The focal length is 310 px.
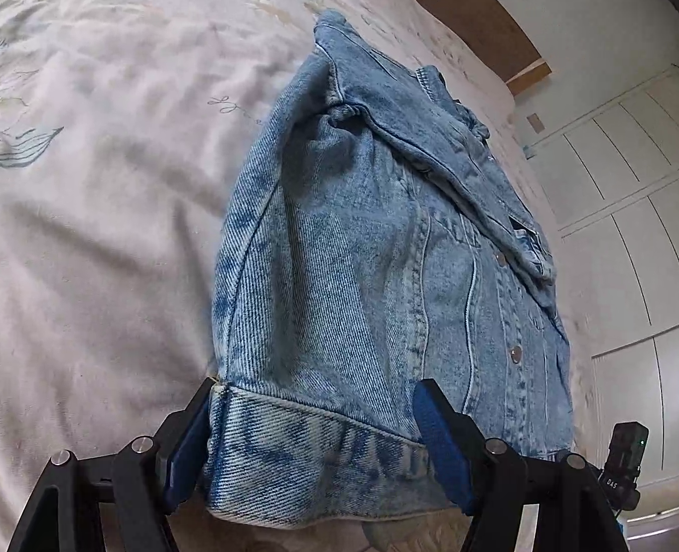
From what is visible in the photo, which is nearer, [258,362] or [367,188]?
[258,362]

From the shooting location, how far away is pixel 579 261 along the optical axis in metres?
1.363

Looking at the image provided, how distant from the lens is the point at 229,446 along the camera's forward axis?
0.235ft

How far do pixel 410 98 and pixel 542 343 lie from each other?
1.079ft

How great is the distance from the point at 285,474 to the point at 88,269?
98 millimetres

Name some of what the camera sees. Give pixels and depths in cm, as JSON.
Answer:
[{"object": "denim jacket", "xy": [367, 273], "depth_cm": 15.6}]

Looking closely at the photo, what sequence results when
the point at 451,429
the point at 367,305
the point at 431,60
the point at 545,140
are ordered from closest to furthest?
the point at 451,429, the point at 367,305, the point at 431,60, the point at 545,140

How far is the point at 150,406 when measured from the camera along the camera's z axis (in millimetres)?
86

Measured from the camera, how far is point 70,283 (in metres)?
0.080

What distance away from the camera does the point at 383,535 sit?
0.115 m

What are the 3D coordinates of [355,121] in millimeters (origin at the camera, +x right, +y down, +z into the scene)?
(13, -116, 213)

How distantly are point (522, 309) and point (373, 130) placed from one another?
248 mm

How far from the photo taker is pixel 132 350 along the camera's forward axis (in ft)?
0.289

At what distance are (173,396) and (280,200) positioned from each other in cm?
9.0

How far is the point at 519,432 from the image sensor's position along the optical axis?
20.5 centimetres

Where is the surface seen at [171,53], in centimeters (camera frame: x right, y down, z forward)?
(-10.4, -14.8, 14.0)

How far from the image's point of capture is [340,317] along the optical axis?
134 mm

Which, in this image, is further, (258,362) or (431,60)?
(431,60)
